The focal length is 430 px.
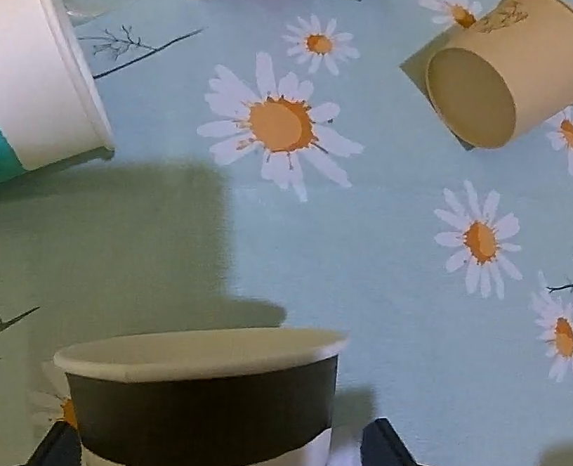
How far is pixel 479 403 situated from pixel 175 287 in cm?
13.6

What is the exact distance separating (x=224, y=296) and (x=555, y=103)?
0.177 metres

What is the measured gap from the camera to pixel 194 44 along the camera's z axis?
17.3 cm

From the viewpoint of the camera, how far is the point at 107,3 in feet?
0.551

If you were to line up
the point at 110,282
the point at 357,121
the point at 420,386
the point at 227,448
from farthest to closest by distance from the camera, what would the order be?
the point at 357,121 → the point at 420,386 → the point at 110,282 → the point at 227,448

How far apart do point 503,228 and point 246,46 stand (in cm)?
14.4

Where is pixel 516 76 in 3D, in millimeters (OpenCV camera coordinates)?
(96, -68, 155)

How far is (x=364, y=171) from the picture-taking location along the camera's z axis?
177mm

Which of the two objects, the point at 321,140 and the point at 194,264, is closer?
the point at 194,264

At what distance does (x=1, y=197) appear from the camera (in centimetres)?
13.4

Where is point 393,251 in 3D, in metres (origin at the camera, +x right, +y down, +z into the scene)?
(0.043, 0.006, 0.171)

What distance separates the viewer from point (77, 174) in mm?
144

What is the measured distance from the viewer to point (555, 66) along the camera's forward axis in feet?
0.533

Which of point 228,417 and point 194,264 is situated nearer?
point 228,417

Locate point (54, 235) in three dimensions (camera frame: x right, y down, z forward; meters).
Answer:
(-0.080, -0.002, 0.136)

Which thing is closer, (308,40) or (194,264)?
(194,264)

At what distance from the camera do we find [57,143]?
0.110 metres

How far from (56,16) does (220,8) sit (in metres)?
0.109

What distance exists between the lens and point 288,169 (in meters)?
0.167

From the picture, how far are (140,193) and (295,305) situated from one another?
69mm

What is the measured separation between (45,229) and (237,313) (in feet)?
0.245

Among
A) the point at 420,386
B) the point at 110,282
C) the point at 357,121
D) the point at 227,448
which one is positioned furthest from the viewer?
the point at 357,121

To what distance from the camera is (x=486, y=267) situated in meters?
0.183
